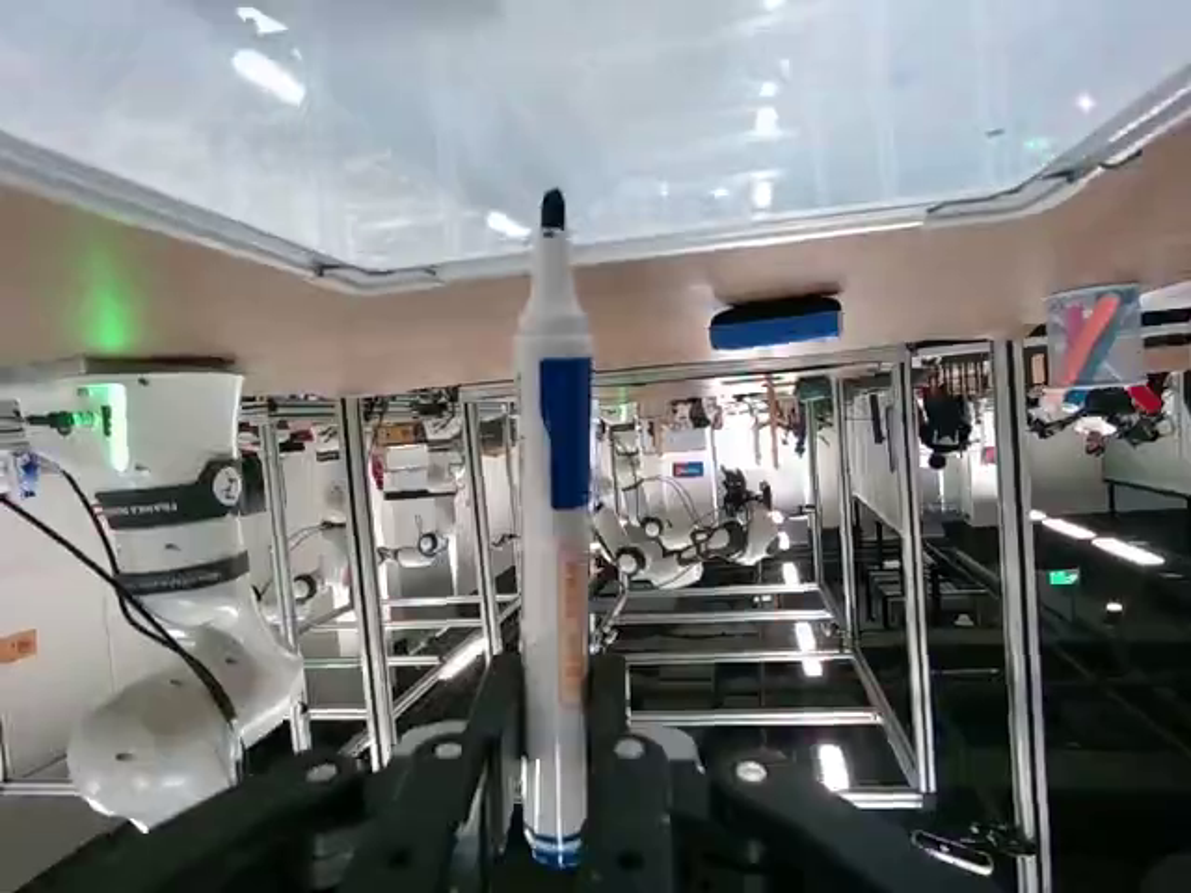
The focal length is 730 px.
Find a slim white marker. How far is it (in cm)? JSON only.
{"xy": [557, 559], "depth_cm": 13.3}
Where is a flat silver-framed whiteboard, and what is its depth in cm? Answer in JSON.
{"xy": [615, 110], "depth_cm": 17.8}
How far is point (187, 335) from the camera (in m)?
0.528
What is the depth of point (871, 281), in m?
0.532
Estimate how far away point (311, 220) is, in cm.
24.1
